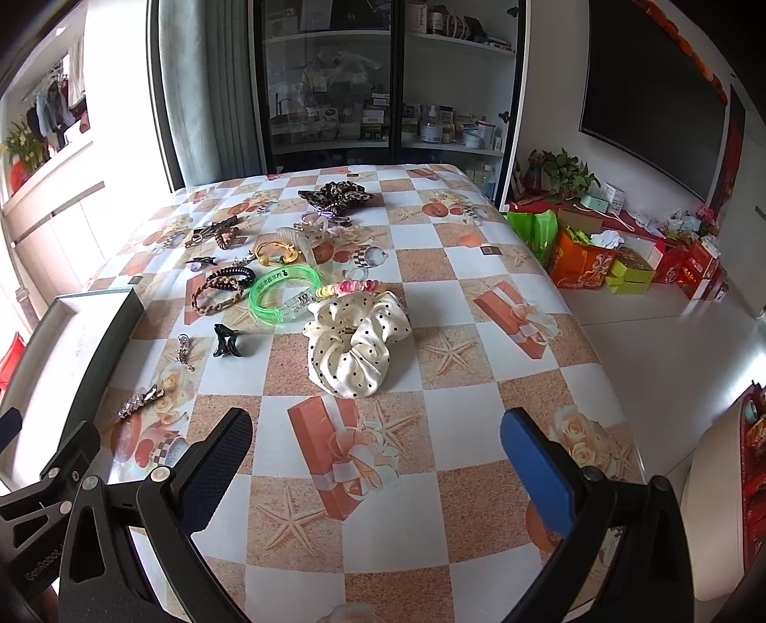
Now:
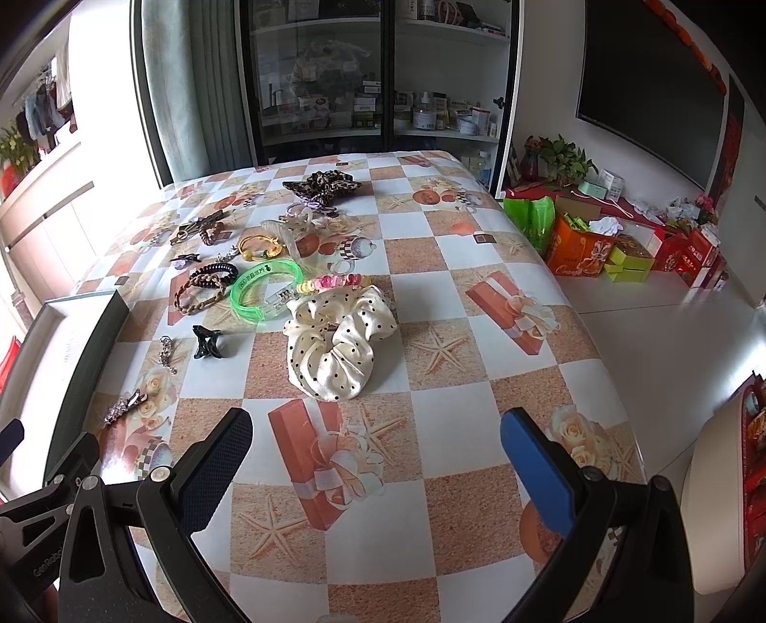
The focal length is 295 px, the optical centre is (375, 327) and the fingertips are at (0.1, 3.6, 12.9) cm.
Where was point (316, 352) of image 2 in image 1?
[336, 352]
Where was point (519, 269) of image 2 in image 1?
[523, 279]
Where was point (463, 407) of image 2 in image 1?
[472, 405]
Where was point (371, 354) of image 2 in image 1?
[387, 355]
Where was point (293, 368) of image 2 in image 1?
[313, 367]
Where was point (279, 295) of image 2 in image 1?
[298, 298]
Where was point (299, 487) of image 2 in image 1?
[317, 479]
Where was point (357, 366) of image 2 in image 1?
[374, 365]
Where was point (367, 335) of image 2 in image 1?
[384, 337]
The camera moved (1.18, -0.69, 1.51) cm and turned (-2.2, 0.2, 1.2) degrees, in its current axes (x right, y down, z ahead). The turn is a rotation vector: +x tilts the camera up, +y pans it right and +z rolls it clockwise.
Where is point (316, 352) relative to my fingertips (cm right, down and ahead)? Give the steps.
Same point in image 1: (336, 352)
Lens distortion: small
Corrected for the turn = (336, 352) rotated by (2.2, -0.2, -1.2) degrees = (335, 341)
Parallax in x = 335 - 316 = 19 px
Pixels from centre = 335 - 375 = -40 px
Depth = (focal length · move right - pixels from centre · move ahead) / parallax = (295 · 1.18 - (-40) · 1.51) / 19 = (348.1 - (-60.4)) / 19 = 408.5 / 19 = 21.5 cm
Right of the camera = (x - centre x) · depth / focal length = (316 - 375) · 21.5 / 295 = -4.3 cm
Down from the camera = (y - centre y) · depth / focal length = (352 - 327) · 21.5 / 295 = 1.8 cm
Offset = (right, down, depth) - fingertips = (-4.3, 1.8, 21.5) - (0.1, 3.6, 12.9) = (-4.4, -1.8, 8.6) cm
Is that point where the fingertips would close? no
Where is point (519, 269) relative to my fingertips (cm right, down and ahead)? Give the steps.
Same point in image 1: (523, 279)
Lens distortion: too large to triangulate
Depth by eye ≈ 29.3 cm
Right of the camera ≈ 15.8 cm
Down from the camera ≈ -6.4 cm
Offset = (right, down, depth) - fingertips = (15.8, -6.4, 29.3) - (0.1, 3.6, 12.9) = (15.7, -10.0, 16.4) cm
Is that point where the fingertips would close? no
